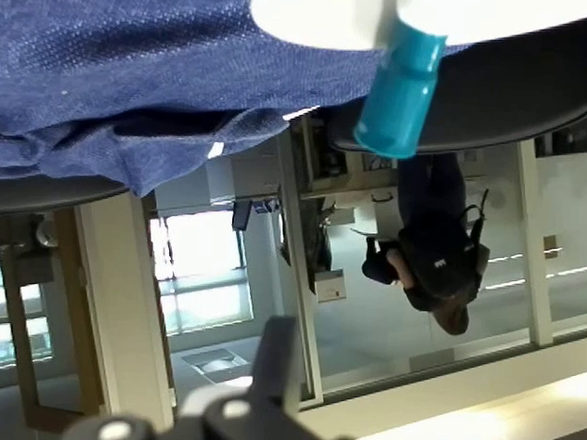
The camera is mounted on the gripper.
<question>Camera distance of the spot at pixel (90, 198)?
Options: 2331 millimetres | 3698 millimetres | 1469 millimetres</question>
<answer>1469 millimetres</answer>
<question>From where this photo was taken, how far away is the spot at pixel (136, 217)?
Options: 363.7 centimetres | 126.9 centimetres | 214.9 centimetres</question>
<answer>363.7 centimetres</answer>
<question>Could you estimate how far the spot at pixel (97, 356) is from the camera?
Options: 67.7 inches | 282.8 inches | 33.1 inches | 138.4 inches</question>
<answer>138.4 inches</answer>
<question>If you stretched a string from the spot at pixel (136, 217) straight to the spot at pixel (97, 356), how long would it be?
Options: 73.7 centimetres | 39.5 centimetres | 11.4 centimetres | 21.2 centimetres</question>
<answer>73.7 centimetres</answer>
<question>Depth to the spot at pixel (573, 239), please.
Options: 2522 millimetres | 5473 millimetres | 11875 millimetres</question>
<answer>5473 millimetres</answer>
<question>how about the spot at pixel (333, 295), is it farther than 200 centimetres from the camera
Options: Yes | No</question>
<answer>Yes</answer>
